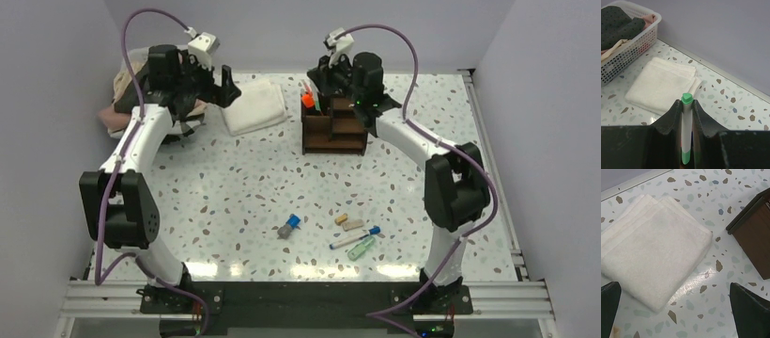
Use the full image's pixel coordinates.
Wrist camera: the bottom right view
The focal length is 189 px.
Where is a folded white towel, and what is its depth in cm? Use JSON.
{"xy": [652, 253], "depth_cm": 35.1}
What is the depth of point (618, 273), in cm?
33.5
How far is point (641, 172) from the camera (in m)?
0.443
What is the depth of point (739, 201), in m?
0.447
